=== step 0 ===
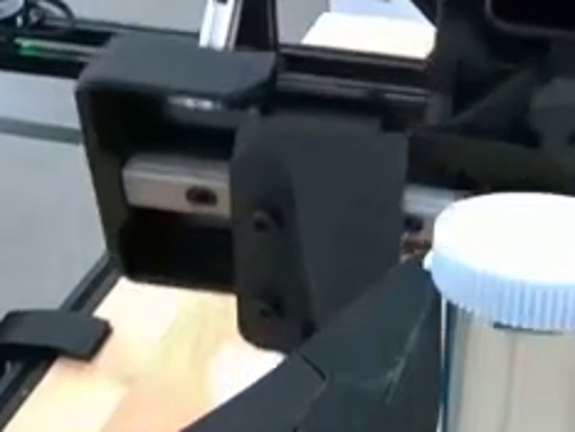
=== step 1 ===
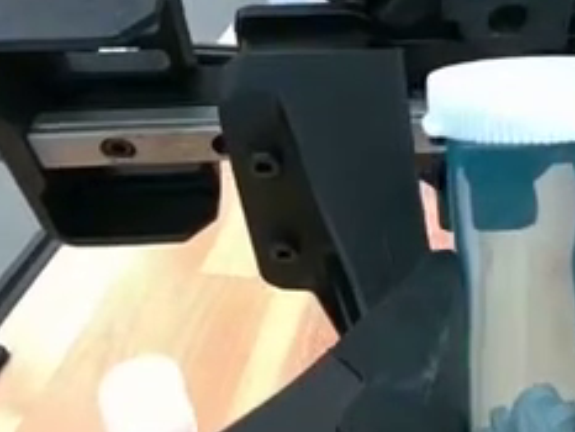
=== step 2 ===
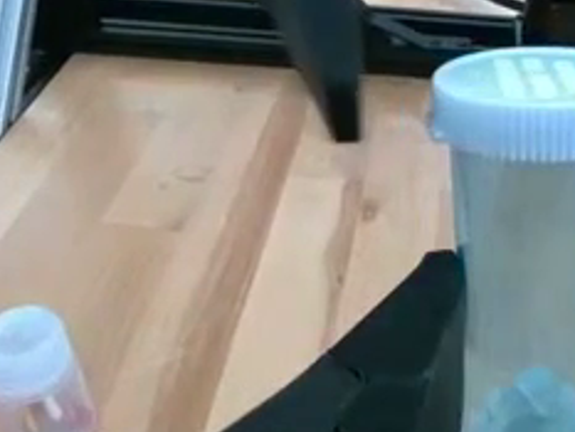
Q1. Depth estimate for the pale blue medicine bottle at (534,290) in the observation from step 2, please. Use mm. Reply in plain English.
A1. 94 mm, roughly.

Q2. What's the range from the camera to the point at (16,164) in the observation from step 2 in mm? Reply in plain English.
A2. Roughly 523 mm from the viewpoint.

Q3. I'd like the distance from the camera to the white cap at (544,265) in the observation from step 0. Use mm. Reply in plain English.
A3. About 83 mm from the camera.

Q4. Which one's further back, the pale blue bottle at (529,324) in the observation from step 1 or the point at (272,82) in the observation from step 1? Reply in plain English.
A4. I think the point at (272,82) in the observation from step 1.

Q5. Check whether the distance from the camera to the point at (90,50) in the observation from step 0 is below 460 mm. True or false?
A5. False.

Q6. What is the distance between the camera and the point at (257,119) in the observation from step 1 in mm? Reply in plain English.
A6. It's roughly 129 mm from the lens.

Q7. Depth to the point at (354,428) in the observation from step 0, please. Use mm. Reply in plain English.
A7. Its depth is about 62 mm.

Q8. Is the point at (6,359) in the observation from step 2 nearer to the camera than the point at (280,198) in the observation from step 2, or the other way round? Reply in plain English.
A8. The point at (6,359) in the observation from step 2 is nearer the lens.

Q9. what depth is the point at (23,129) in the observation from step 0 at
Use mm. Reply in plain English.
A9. The depth is 2282 mm.

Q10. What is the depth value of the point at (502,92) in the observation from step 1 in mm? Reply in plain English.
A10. Looks like 89 mm.

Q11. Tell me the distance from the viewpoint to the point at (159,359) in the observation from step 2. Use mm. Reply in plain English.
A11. I'd say 397 mm.

